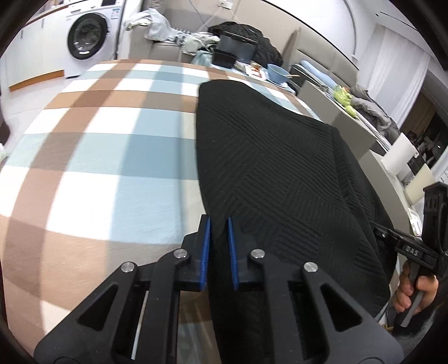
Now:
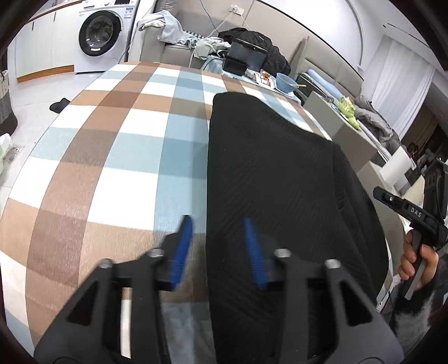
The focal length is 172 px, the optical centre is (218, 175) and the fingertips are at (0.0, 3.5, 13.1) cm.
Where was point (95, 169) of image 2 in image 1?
[57, 174]
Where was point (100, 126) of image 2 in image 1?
[69, 128]
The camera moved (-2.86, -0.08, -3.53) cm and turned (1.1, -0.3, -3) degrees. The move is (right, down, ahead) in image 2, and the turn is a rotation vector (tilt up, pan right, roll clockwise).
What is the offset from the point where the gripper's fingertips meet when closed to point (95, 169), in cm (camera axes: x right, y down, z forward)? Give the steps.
In image 1: (57, 174)
Lens distortion: too large to triangulate
Estimated depth ~ 15.5 cm
Right of the camera ~ -13.7 cm
Down from the camera ~ -0.6 cm
From the fingertips = (right, down, depth) - fingertips = (-13.7, -0.6, 15.5) - (0.0, 3.5, 13.1) = (-13.7, -4.1, 2.4) cm
Would the fingertips close on that exact spot? no
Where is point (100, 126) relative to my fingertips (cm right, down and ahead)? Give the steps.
In image 1: (69, 128)
Lens distortion: too large to triangulate
Estimated depth ~ 19.6 cm
Right of the camera ~ -16.8 cm
Down from the camera ~ -7.0 cm
From the fingertips = (right, down, depth) - fingertips = (-16.8, -7.0, 19.6) - (0.0, 3.5, 13.1) = (-16.8, -10.5, 6.5) cm
Would the fingertips close on that exact spot? no
